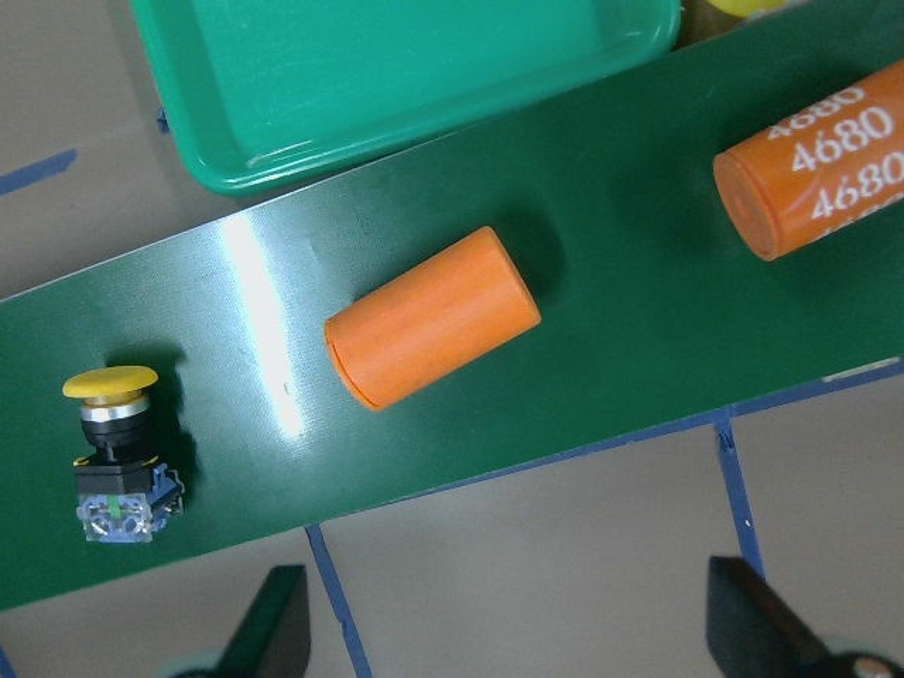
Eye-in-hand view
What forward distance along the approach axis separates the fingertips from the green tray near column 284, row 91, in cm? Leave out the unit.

20.9

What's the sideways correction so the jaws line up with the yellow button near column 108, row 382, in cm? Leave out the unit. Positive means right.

-16.4

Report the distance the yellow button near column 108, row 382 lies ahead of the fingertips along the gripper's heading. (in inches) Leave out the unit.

5.1

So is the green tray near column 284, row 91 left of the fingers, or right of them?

left

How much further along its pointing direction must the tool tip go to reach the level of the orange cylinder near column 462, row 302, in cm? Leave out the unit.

8.8

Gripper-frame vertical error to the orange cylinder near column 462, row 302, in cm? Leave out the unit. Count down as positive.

-6.2

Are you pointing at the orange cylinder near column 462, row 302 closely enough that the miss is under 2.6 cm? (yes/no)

no

